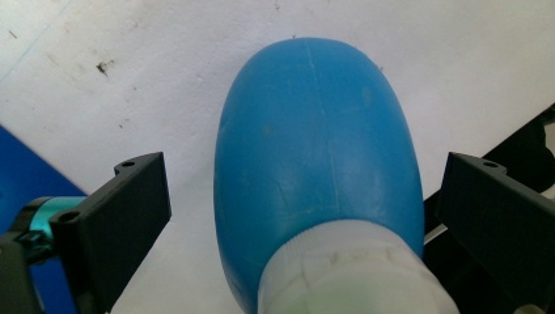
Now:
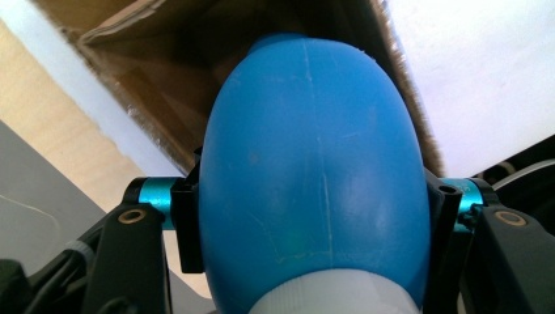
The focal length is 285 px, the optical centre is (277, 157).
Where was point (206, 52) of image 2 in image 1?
out of view
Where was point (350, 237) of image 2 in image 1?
moved
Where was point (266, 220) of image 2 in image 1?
moved
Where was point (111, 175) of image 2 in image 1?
out of view
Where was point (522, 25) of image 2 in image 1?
hidden
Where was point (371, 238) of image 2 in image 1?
moved
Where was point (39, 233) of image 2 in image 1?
out of view
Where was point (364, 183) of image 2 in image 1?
moved
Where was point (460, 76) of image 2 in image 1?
hidden
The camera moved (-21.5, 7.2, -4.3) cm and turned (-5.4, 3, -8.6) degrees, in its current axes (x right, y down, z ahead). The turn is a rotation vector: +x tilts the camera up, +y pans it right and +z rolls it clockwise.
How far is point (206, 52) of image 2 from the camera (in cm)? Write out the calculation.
In image 1: out of view, so can't triangulate
Depth ≈ 25.3 cm
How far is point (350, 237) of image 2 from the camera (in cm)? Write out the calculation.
In image 1: it moved, so can't triangulate
Depth ≈ 6.4 cm
